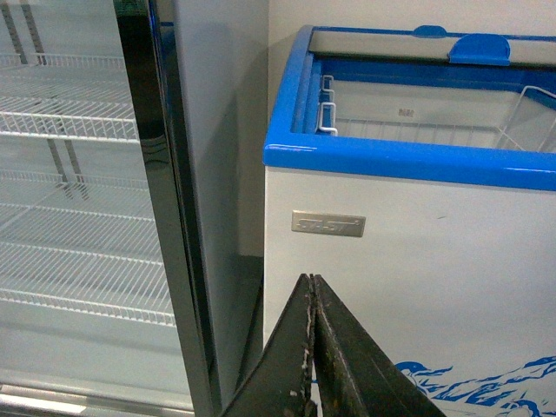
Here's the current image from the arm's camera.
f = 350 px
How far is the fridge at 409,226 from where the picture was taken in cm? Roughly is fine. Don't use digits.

thirty-three centimetres

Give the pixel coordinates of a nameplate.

327,224

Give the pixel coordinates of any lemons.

no lemons visible

